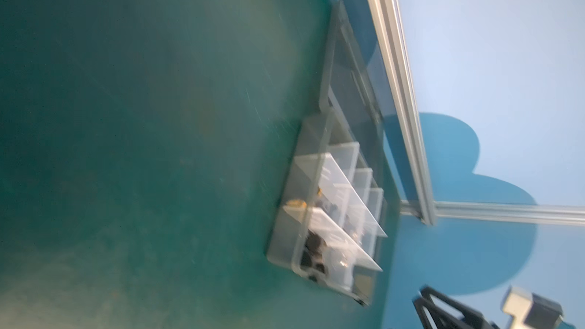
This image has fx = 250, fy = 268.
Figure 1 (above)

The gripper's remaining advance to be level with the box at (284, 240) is 0.159 meters.
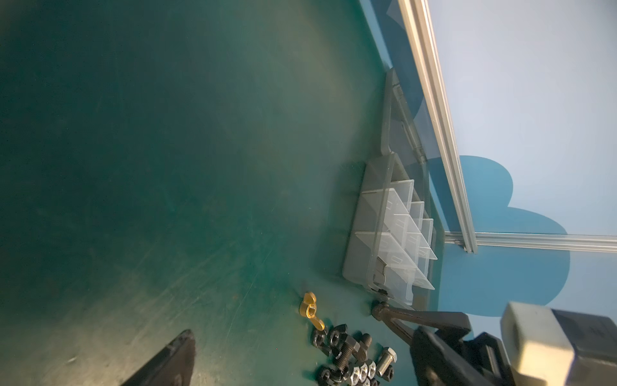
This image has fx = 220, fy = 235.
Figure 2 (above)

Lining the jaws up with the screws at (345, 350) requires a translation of 0.054 meters right and 0.207 meters down.
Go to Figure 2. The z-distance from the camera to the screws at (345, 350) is 0.288 meters.
